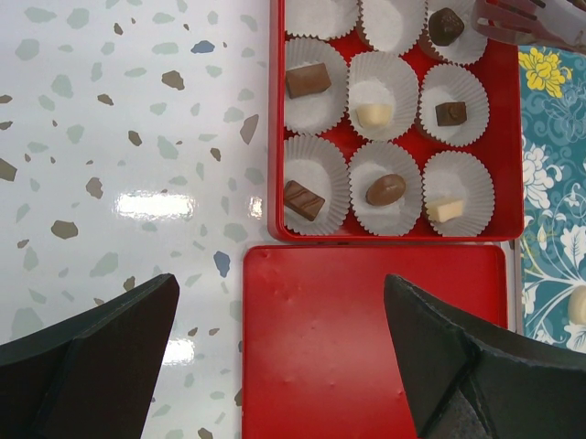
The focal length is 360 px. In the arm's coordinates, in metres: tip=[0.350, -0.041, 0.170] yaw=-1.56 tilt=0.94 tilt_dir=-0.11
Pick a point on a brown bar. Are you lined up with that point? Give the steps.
Brown bar: at (308, 80)
Spot straight below the gripper: (254, 267)
Gap right in the picture ≈ 0.040 m
Gap up in the picture ≈ 0.157 m
Picture right, in the arm's axes = (cos(yaw), sin(yaw)) = (cos(-1.56), sin(-1.56)) = (0.011, -1.000)
Picture up, in the arm's axes = (-sin(yaw), cos(yaw)) = (1.000, 0.011)
Move = gap right · picture right + gap up · picture up = 0.040 · (0.011, -1.000) + 0.157 · (1.000, 0.011) = (0.157, -0.038) m
New position = tip + move = (0.350, -0.041) + (0.157, -0.038) = (0.507, -0.079) m
Distance to move = √(0.157² + (-0.038)²) = 0.162 m
Lined up (within 0.02 m)? 0.162 ≥ 0.02, so no
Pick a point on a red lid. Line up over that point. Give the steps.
Red lid: at (366, 338)
Spot straight below the gripper: (254, 267)
Gap right in the picture ≈ 0.099 m
Gap up in the picture ≈ -0.064 m
Picture right, in the arm's axes = (cos(yaw), sin(yaw)) = (cos(-1.56), sin(-1.56)) = (0.011, -1.000)
Picture up, in the arm's axes = (-sin(yaw), cos(yaw)) = (1.000, 0.011)
Move = gap right · picture right + gap up · picture up = 0.099 · (0.011, -1.000) + (-0.064) · (1.000, 0.011) = (-0.063, -0.100) m
New position = tip + move = (0.350, -0.041) + (-0.063, -0.100) = (0.287, -0.141) m
Distance to move = √((-0.063)² + (-0.100)²) = 0.118 m
Lined up already (within 0.02 m)? 0.118 ≥ 0.02, so no
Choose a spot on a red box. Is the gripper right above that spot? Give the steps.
Red box: at (508, 137)
Spot straight below the gripper: (254, 267)
Gap right in the picture ≈ 0.207 m
Gap up in the picture ≈ 0.110 m
Picture right, in the arm's axes = (cos(yaw), sin(yaw)) = (cos(-1.56), sin(-1.56)) = (0.011, -1.000)
Picture up, in the arm's axes = (-sin(yaw), cos(yaw)) = (1.000, 0.011)
Move = gap right · picture right + gap up · picture up = 0.207 · (0.011, -1.000) + 0.110 · (1.000, 0.011) = (0.112, -0.206) m
New position = tip + move = (0.350, -0.041) + (0.112, -0.206) = (0.462, -0.247) m
Distance to move = √(0.112² + (-0.206)²) = 0.234 m
Lined up (within 0.02 m)? 0.234 ≥ 0.02, so no
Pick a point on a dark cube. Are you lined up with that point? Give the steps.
Dark cube: at (449, 113)
Spot straight below the gripper: (254, 267)
Gap right in the picture ≈ 0.173 m
Gap up in the picture ≈ 0.139 m
Picture right, in the arm's axes = (cos(yaw), sin(yaw)) = (cos(-1.56), sin(-1.56)) = (0.011, -1.000)
Picture up, in the arm's axes = (-sin(yaw), cos(yaw)) = (1.000, 0.011)
Move = gap right · picture right + gap up · picture up = 0.173 · (0.011, -1.000) + 0.139 · (1.000, 0.011) = (0.141, -0.171) m
New position = tip + move = (0.350, -0.041) + (0.141, -0.171) = (0.491, -0.212) m
Distance to move = √(0.141² + (-0.171)²) = 0.222 m
Lined up (within 0.02 m)? 0.222 ≥ 0.02, so no
